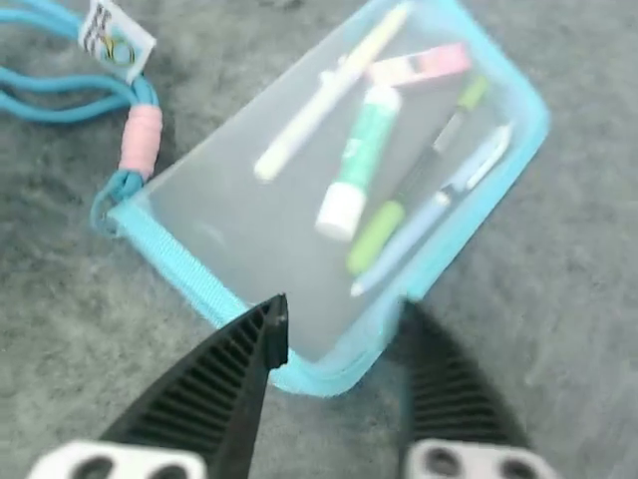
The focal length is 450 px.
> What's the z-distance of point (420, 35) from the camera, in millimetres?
It's roughly 273 millimetres from the lens.
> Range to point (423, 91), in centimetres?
26.4 centimetres.
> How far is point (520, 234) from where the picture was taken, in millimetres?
Approximately 256 millimetres.
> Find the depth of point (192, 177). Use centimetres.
Estimated at 22.0 centimetres.
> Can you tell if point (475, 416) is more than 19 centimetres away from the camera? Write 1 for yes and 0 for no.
0
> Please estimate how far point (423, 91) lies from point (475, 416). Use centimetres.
Somewhere around 21.7 centimetres.
